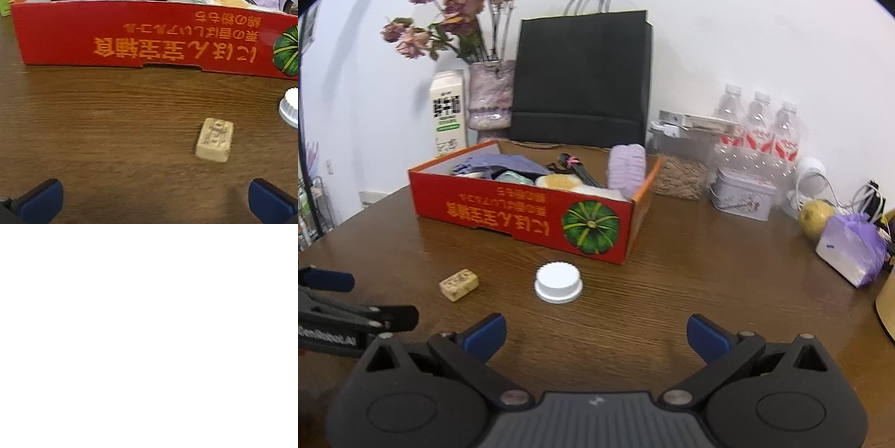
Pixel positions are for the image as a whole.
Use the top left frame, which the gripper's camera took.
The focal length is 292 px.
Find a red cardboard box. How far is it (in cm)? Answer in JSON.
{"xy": [174, 41], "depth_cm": 25.9}
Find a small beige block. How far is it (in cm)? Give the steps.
Pixel: (215, 139)
Opposite edges: (198, 136), (231, 143)
Apparent size = √((231 - 198)² + (143 - 136)²) = 34 px
Physical size ≈ 2.3 cm
Distance from the camera = focal length · physical size / apparent size = 292 · 2.3 / 34 = 19.8 cm
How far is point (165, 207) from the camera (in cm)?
16.5
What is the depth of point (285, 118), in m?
0.23
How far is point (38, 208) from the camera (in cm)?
11.0
